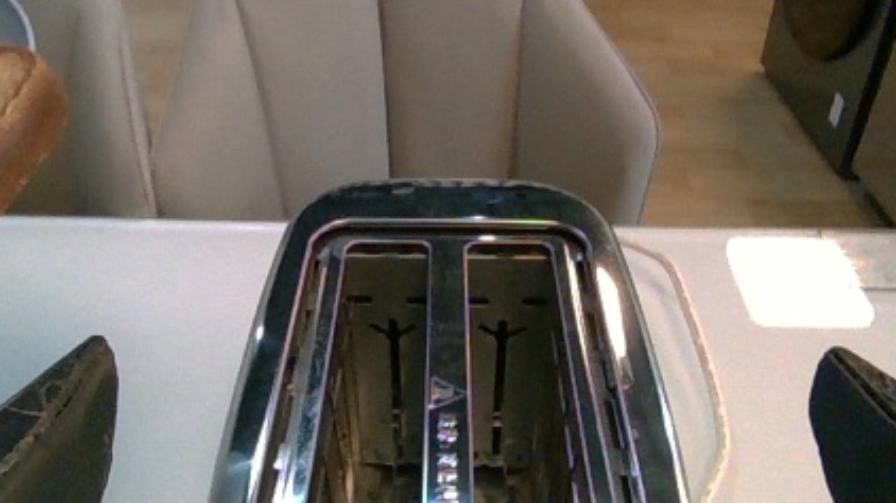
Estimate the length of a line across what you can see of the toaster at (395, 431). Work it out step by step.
Real size ≈ 15.2 cm
Edge pixels: (226, 431), (672, 431)
Size in pixels = 672 - 226 = 446 px
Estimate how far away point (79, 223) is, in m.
0.744
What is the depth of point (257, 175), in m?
0.858
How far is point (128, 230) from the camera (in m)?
0.734
